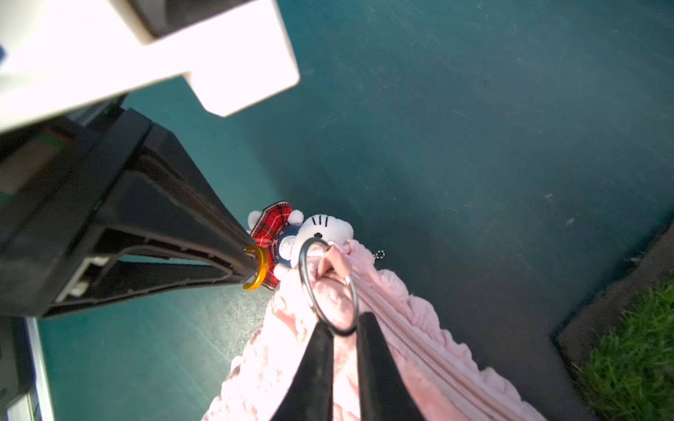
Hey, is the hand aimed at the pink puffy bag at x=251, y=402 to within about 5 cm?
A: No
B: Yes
A
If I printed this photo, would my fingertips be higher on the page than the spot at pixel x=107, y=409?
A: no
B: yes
B
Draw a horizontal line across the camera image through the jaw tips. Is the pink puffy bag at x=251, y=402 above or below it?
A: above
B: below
B
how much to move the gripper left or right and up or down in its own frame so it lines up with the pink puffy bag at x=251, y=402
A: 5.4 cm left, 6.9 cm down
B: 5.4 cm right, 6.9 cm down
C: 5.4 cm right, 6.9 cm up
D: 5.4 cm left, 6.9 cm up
A
